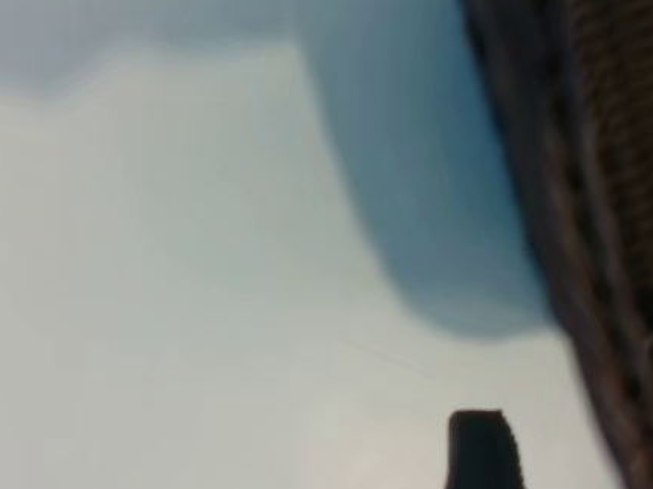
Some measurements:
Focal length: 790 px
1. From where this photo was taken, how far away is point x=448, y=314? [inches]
~10.2 inches.
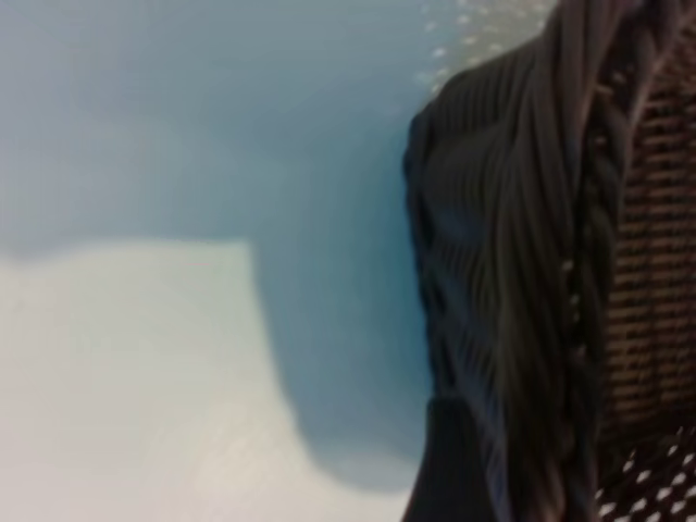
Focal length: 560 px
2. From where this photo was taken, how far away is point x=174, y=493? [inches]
~6.4 inches.
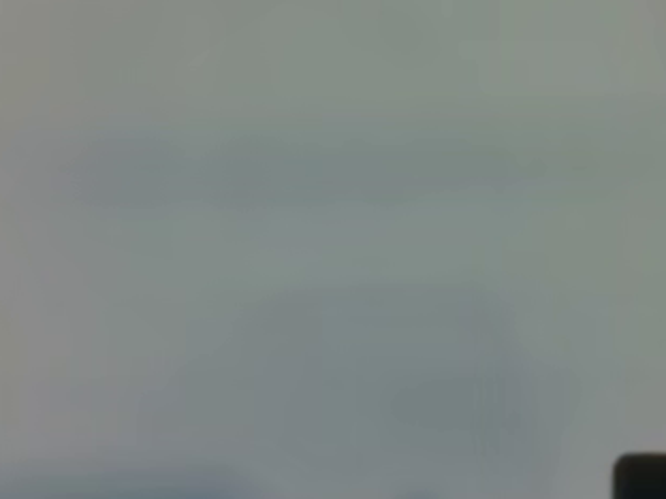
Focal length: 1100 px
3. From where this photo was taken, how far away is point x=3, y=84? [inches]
~13.7 inches.
